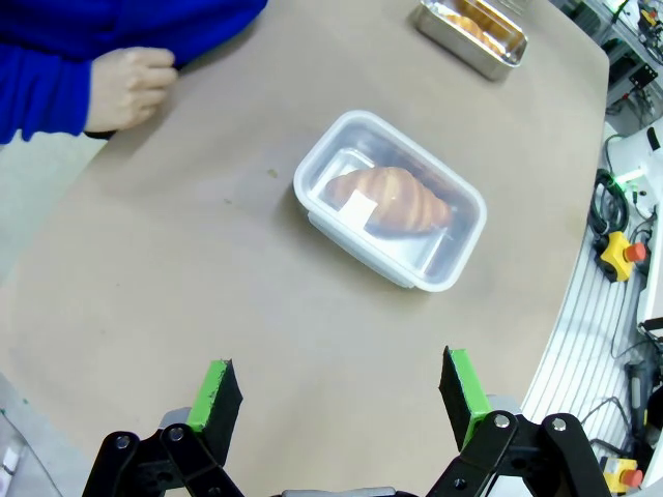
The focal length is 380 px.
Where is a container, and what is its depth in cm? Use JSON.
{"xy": [399, 211], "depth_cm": 38.7}
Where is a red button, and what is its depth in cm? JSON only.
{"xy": [636, 253], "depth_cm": 57.6}
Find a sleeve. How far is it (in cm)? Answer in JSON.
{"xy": [45, 88], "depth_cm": 26.1}
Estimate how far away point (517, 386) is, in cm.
41.2
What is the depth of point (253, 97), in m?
0.43
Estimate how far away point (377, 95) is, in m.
0.47
